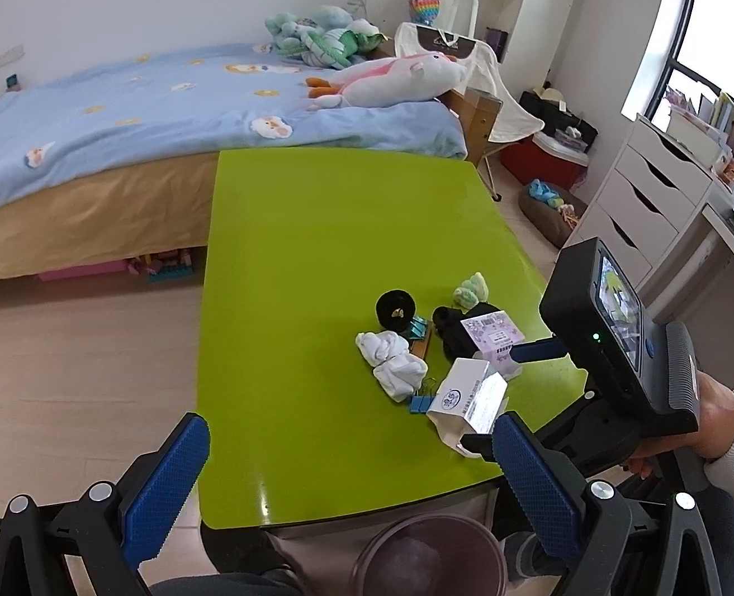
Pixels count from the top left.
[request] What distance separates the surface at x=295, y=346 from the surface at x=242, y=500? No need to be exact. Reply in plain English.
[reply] Somewhere around 148 mm.
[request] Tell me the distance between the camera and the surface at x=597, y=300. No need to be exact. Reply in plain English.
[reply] Estimated at 133 mm.
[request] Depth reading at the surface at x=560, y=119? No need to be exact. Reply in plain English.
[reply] It's about 1357 mm away.
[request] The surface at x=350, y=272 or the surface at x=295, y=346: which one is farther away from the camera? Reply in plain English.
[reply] The more distant is the surface at x=350, y=272.
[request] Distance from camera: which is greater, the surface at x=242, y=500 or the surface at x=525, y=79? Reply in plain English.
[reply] It would be the surface at x=525, y=79.
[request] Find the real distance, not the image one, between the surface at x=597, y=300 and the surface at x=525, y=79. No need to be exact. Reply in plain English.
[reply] Just about 1950 mm.
